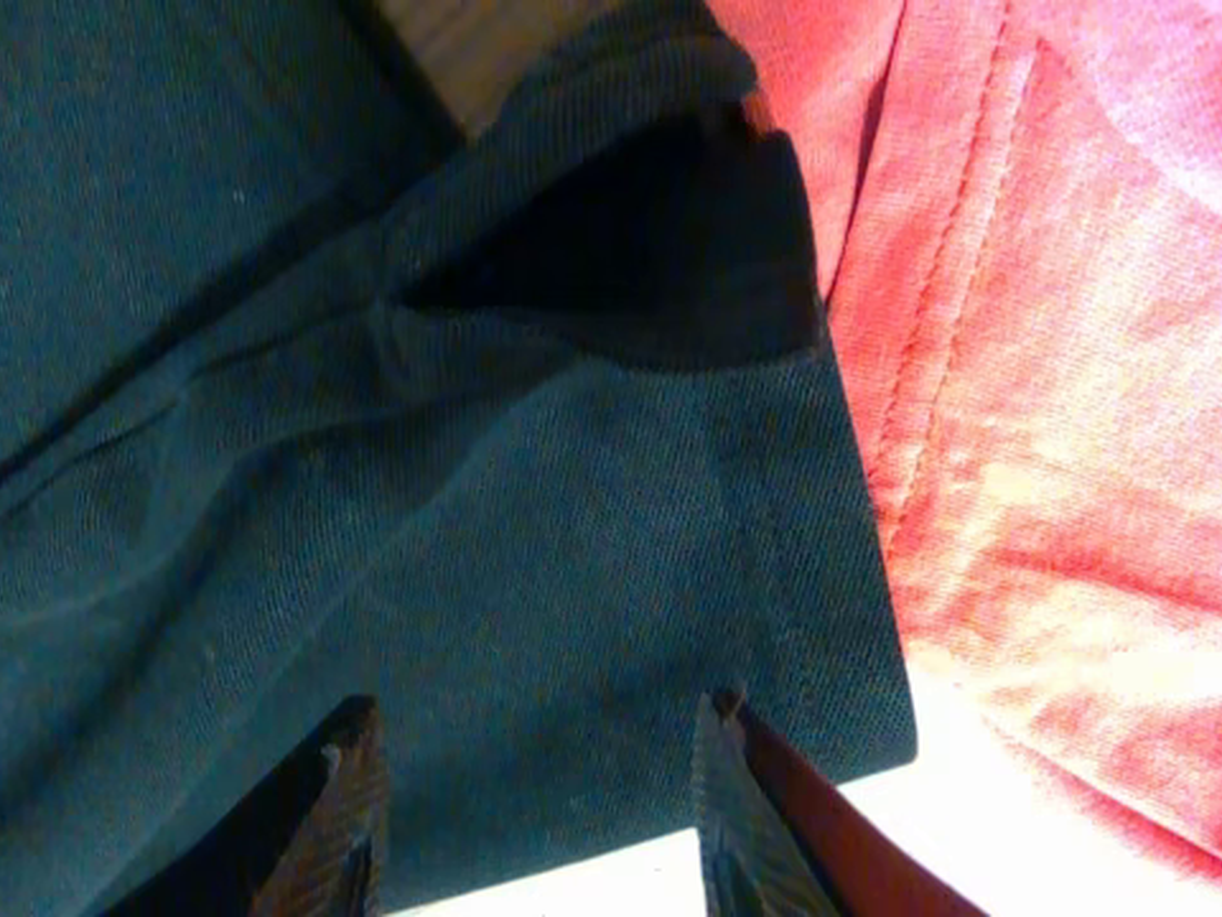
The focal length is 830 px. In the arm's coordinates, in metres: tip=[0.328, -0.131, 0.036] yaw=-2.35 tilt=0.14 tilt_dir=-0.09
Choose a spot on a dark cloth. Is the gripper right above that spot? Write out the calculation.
Dark cloth: pixel (459, 487)
Going straight down, the gripper lands at: (559, 581)
Offset right in the image ≈ -0.016 m
Offset up in the image ≈ 0.016 m
Image right, in the arm's axes = (cos(yaw), sin(yaw)) = (cos(-2.35), sin(-2.35)) = (-0.703, -0.711)
Image up, in the arm's axes = (-sin(yaw), cos(yaw)) = (0.711, -0.703)
Move = offset right · image right + offset up · image up = -0.016 · (-0.703, -0.711) + 0.016 · (0.711, -0.703) = (0.023, 0.000) m
New position = tip + move = (0.328, -0.131) + (0.023, 0.000) = (0.351, -0.131) m
Length of the move = √(0.023² + 0.000²) = 0.023 m
Lined up (within 0.02 m)? 0.023 ≥ 0.02, so no
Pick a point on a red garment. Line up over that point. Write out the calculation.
Red garment: pixel (1083, 154)
Going straight down, the gripper lands at: (559, 581)
Offset right in the image ≈ 0.067 m
Offset up in the image ≈ 0.066 m
Image right, in the arm's axes = (cos(yaw), sin(yaw)) = (cos(-2.35), sin(-2.35)) = (-0.703, -0.711)
Image up, in the arm's axes = (-sin(yaw), cos(yaw)) = (0.711, -0.703)
Move = offset right · image right + offset up · image up = 0.067 · (-0.703, -0.711) + 0.066 · (0.711, -0.703) = (0.000, -0.094) m
New position = tip + move = (0.328, -0.131) + (0.000, -0.094) = (0.328, -0.225) m
Length of the move = √(0.000² + (-0.094)²) = 0.094 m
Lined up to begin with (within 0.02 m)? 0.094 ≥ 0.02, so no
